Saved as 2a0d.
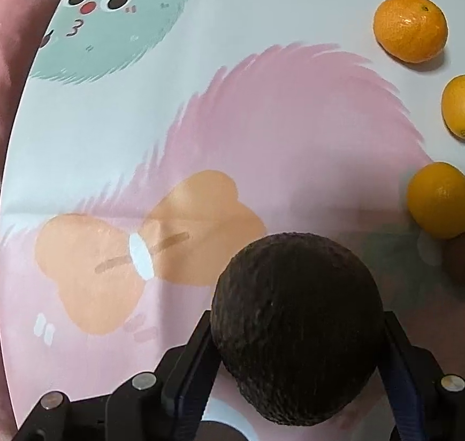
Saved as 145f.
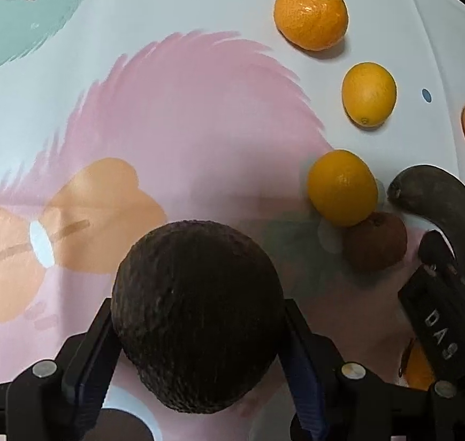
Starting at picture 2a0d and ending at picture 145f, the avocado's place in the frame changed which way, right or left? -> left
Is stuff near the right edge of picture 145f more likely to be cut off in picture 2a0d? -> yes
